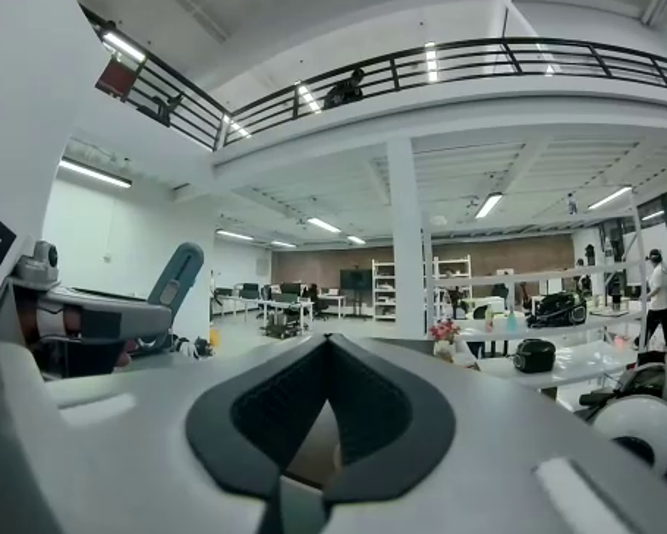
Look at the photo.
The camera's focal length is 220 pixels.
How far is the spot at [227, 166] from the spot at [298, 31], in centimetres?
238.9 cm or so.
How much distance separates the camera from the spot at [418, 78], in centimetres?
Somewhere near 174.0 cm.
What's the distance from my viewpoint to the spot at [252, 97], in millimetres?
Somewhere near 4446 mm.
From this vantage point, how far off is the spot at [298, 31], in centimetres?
Its depth is about 216.6 cm.
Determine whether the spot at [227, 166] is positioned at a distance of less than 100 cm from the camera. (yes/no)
no
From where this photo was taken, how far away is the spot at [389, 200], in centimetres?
The depth is 322.8 cm.
